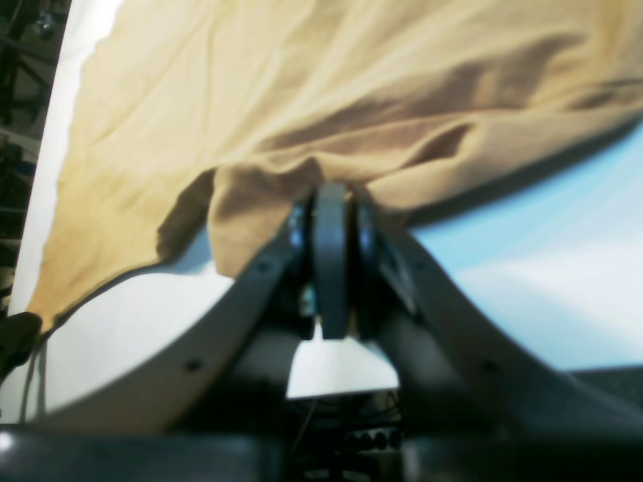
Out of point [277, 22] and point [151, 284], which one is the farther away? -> Point [151, 284].
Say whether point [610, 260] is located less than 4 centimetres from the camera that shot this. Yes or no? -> No.
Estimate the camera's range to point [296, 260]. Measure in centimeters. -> 9.0 centimetres.
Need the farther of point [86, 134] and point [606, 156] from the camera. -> Point [86, 134].
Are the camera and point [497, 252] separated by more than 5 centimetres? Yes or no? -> Yes.
